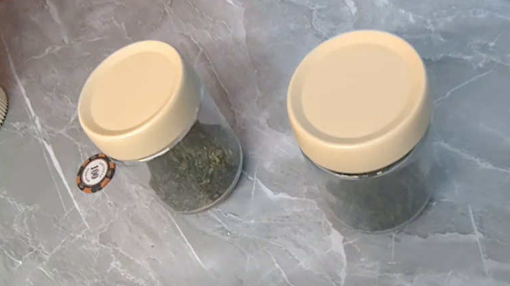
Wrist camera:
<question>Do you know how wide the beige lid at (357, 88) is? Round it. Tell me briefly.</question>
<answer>For the beige lid at (357, 88), the width is 8 cm.</answer>
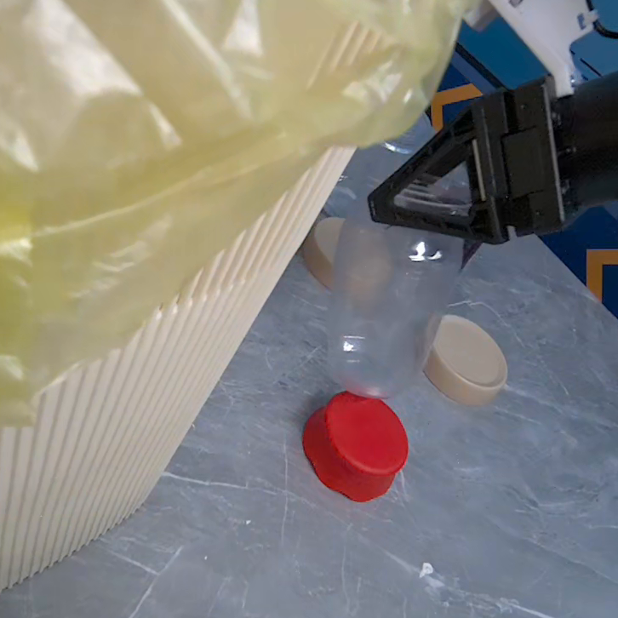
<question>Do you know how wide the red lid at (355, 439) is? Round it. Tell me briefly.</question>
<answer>For the red lid at (355, 439), the width is 7 cm.</answer>
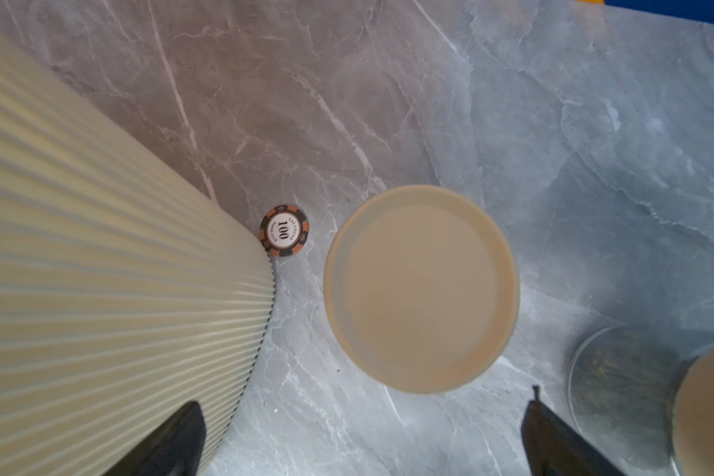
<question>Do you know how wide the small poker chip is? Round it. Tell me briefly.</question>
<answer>For the small poker chip, the width is 4 cm.</answer>
